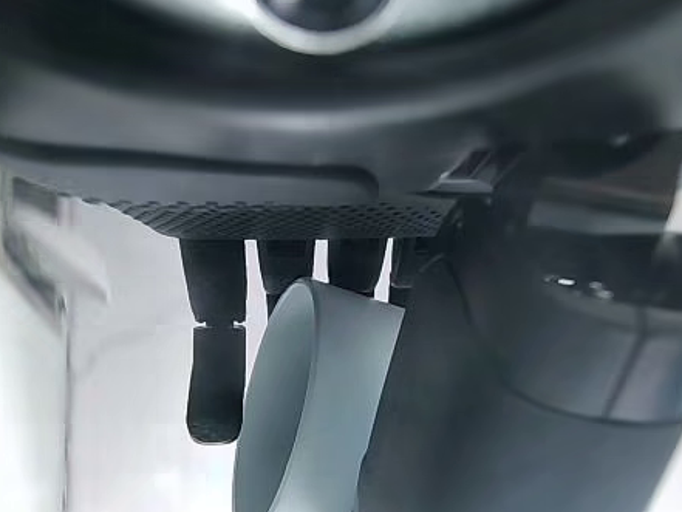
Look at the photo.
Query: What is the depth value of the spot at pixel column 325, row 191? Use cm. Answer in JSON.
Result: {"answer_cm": 6.6}
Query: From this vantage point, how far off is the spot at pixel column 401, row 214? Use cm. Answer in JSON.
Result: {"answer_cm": 10.1}
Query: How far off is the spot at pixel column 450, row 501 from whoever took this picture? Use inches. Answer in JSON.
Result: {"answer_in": 2.5}
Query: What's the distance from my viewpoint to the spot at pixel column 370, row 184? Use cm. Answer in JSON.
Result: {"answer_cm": 6.4}
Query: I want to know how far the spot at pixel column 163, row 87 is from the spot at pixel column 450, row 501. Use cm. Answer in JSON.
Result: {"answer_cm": 6.5}
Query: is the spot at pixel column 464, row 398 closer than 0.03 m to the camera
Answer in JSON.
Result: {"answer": false}
